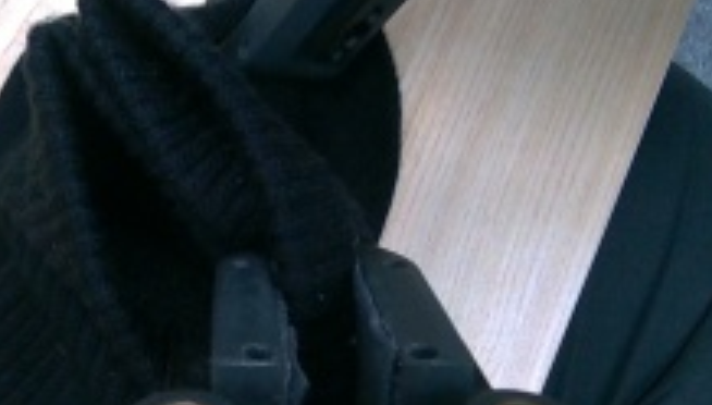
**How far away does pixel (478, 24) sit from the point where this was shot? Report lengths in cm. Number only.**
18

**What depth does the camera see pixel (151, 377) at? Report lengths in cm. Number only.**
9

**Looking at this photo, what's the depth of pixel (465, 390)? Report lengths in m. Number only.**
0.08

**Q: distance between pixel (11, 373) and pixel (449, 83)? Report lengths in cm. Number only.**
12

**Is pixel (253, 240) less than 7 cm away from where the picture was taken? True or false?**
False

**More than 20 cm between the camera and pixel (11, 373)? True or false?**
False

